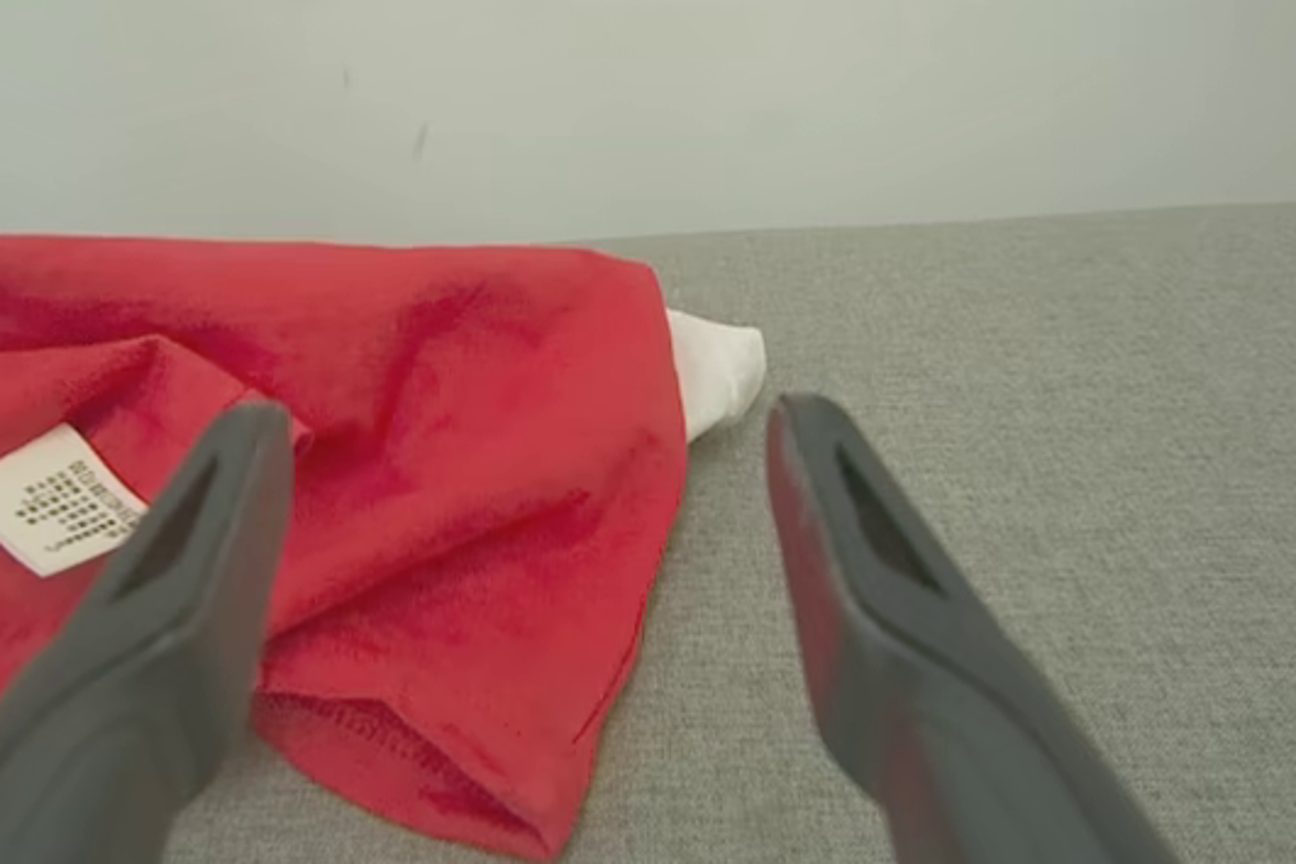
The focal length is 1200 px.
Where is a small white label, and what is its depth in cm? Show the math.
Pixel: (42, 499)
Edges: (2, 544), (98, 457)
Span in pixels = √((98 - 2)² + (544 - 457)²) = 130 px
True span ≈ 2.5 cm
Distance = focal length · true span / span in pixels = 1200 · 2.5 / 130 = 23.1 cm
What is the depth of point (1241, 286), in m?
0.388
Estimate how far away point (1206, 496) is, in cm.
28.6
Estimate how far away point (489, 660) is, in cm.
23.4
